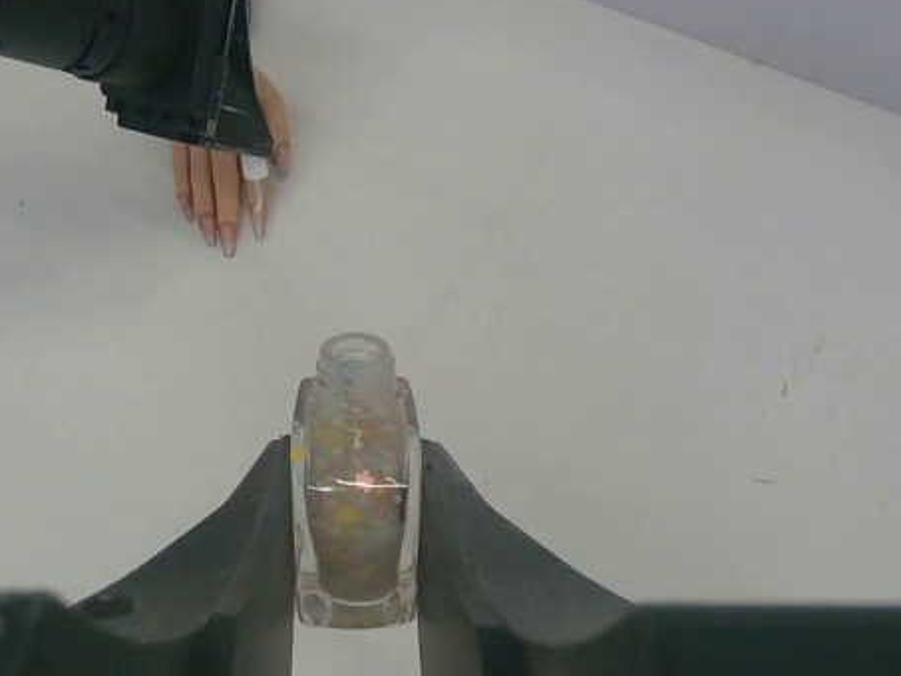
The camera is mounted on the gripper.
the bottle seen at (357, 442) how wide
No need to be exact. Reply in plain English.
The width of the bottle seen at (357, 442) is 0.02 m.
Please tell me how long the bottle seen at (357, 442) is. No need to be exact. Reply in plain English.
Based on the photo, the length of the bottle seen at (357, 442) is estimated at 0.05 m.
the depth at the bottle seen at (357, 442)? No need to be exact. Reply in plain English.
The distance between the lens and the bottle seen at (357, 442) is 0.12 m.
